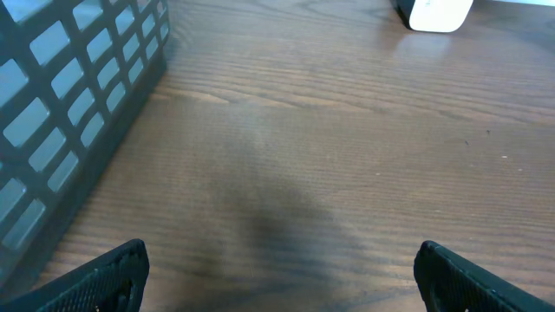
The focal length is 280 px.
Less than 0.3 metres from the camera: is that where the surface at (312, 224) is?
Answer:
yes
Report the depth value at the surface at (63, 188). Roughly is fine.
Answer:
0.17 metres
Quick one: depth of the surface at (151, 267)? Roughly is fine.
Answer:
0.19 metres
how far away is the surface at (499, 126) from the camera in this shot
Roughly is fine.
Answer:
0.31 metres
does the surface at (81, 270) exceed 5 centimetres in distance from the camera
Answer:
yes
